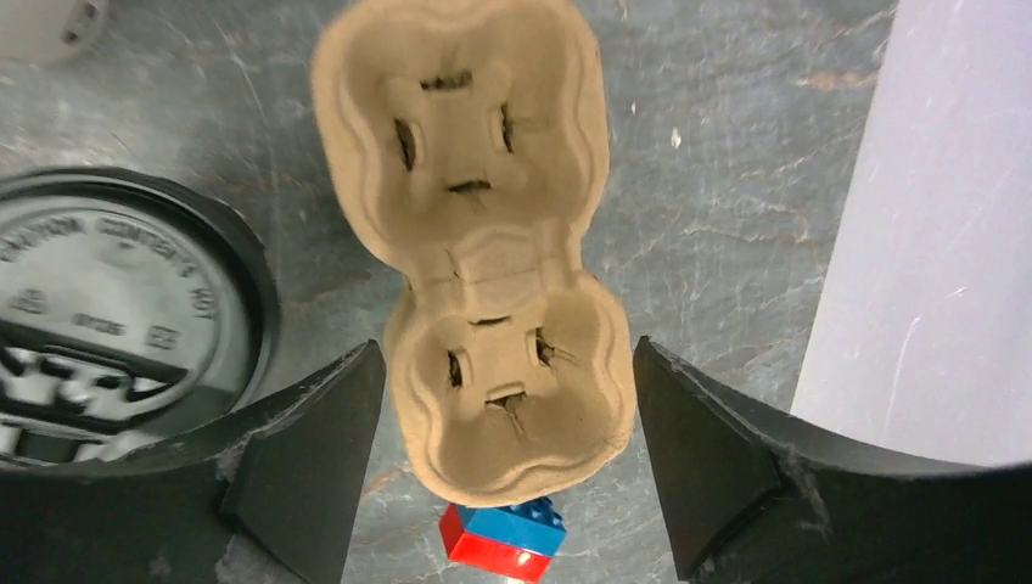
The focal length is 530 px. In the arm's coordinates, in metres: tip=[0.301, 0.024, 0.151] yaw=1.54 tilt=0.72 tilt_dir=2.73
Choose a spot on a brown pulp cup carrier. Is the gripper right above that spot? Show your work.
Brown pulp cup carrier: at (456, 82)
Where the gripper would land: (456, 300)
Offset right in the picture ~ 0.010 m
Offset up in the picture ~ 0.089 m
Picture right, in the arm's axes = (cos(yaw), sin(yaw)) = (cos(1.54), sin(1.54)) = (0.031, 1.000)
Picture up, in the arm's axes = (-sin(yaw), cos(yaw)) = (-1.000, 0.031)
Move = offset right * picture right + offset up * picture up = 0.010 * (0.031, 1.000) + 0.089 * (-1.000, 0.031) = (-0.089, 0.013) m
New position = tip + move = (0.301, 0.024) + (-0.089, 0.013) = (0.212, 0.037) m
Distance to move = sqrt((-0.089)**2 + 0.013**2) = 0.090 m
Lined up (within 0.02 m)? 0.090 >= 0.02, so no
